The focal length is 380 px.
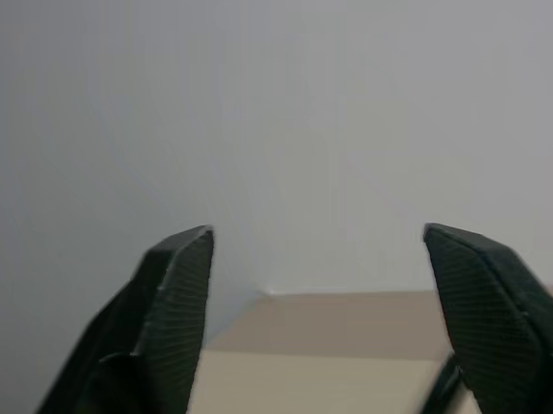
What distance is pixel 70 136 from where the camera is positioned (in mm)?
760

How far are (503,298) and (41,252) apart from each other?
946 millimetres

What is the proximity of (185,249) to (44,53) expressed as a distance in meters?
0.865

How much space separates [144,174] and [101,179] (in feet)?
0.319

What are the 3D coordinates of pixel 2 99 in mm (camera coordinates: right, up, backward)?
(-570, 226, -797)

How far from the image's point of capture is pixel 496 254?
0.072 m

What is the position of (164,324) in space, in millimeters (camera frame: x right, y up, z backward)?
(-19, -20, -65)

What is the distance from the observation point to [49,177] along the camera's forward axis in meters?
0.788

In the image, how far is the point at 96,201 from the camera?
2.496ft

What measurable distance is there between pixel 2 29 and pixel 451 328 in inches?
38.80

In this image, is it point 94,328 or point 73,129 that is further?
point 73,129

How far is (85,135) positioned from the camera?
2.465ft

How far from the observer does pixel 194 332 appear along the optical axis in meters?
0.082

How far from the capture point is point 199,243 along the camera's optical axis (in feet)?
0.294

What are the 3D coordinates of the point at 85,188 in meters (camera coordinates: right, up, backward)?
(-0.379, 0.038, -0.764)

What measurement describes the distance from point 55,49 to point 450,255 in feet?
2.868

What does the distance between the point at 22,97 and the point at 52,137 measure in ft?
0.356

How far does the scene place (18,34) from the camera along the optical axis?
0.764 meters

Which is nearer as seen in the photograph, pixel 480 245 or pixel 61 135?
pixel 480 245

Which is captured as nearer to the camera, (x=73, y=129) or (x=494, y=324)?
(x=494, y=324)

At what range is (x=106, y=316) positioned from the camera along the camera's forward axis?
64 millimetres
